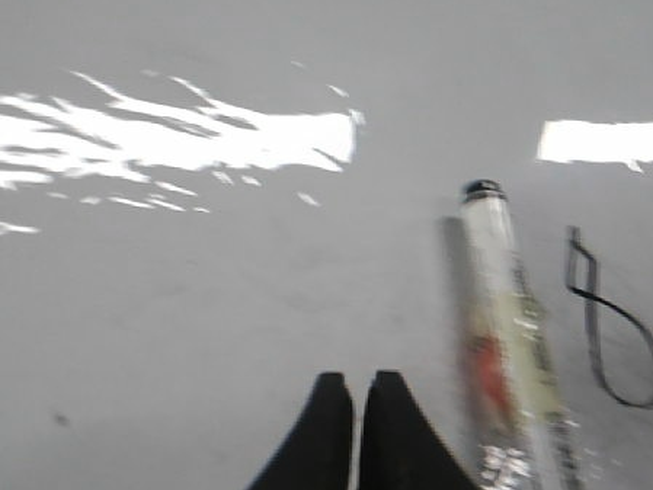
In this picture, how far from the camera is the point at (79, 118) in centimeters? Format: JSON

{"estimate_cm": 21.4}

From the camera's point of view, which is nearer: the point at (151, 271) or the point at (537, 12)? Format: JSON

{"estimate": "point at (151, 271)"}

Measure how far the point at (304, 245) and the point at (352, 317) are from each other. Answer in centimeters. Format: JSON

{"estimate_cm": 2.8}

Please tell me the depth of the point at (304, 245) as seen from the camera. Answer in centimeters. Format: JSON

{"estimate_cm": 23.4}

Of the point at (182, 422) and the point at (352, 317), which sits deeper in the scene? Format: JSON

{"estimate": "point at (352, 317)"}

